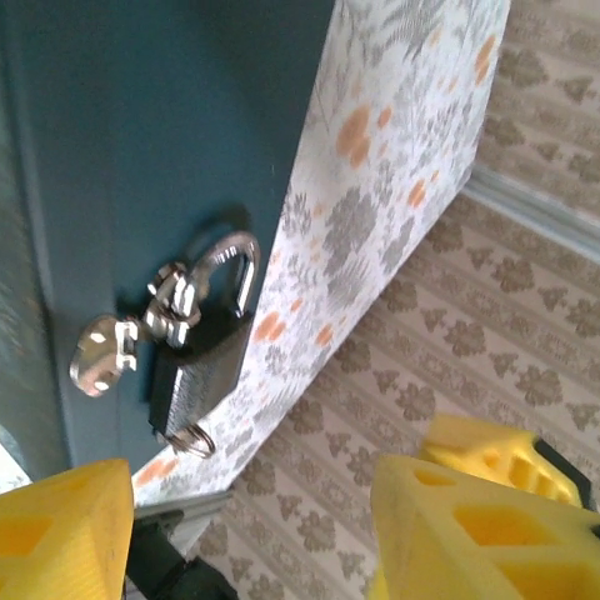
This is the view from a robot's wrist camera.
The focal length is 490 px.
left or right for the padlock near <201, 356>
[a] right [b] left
b

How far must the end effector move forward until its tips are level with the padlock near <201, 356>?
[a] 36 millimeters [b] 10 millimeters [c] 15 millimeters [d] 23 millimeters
a

